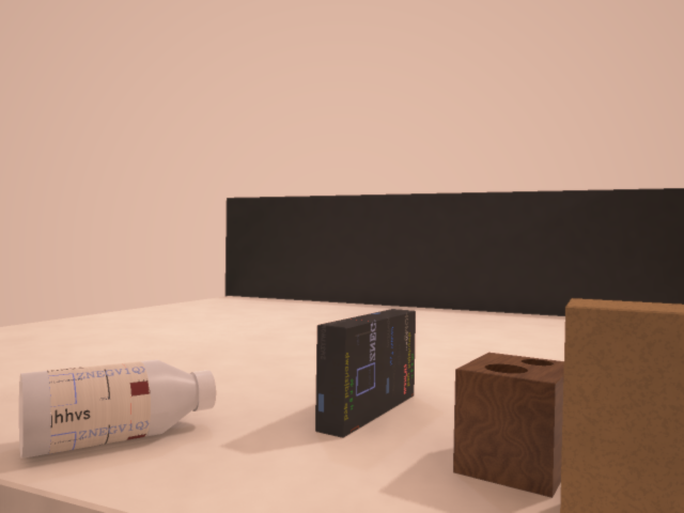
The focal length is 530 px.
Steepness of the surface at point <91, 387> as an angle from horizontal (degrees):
48
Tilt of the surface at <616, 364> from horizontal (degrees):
90
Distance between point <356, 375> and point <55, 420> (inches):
8.1
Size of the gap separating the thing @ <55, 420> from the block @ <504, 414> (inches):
7.1
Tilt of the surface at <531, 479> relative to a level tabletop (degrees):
90
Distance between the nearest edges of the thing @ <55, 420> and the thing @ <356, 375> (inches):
3.0
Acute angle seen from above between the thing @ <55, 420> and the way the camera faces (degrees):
56
